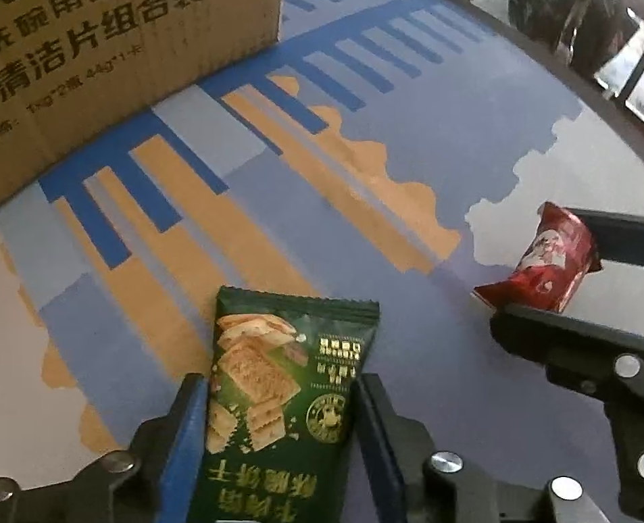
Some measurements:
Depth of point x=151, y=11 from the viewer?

Point x=151, y=11 sits about 129 millimetres away.

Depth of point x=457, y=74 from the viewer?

Point x=457, y=74 sits about 209 millimetres away.

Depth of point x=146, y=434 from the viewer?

Point x=146, y=434 sits about 86 millimetres away.

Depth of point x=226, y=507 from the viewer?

Point x=226, y=507 sits about 100 millimetres away.

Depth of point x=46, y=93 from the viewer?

Point x=46, y=93 sits about 122 millimetres away.

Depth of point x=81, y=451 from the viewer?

Point x=81, y=451 sits about 109 millimetres away.

